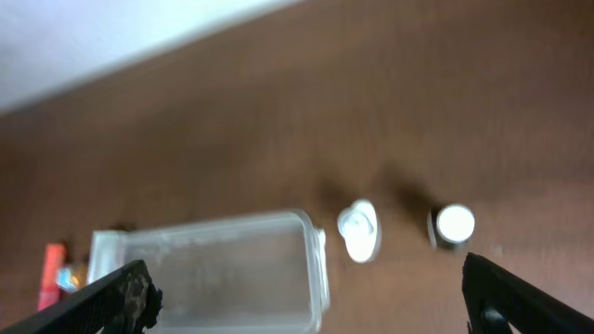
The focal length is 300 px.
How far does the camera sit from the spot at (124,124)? 61.8cm
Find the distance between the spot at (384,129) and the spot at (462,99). 10.9cm
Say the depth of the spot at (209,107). 55.4cm
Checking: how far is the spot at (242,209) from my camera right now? 47.4cm
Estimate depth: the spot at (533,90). 38.0cm
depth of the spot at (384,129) 43.2cm
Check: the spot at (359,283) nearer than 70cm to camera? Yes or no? yes
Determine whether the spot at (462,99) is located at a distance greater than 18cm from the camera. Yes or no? yes
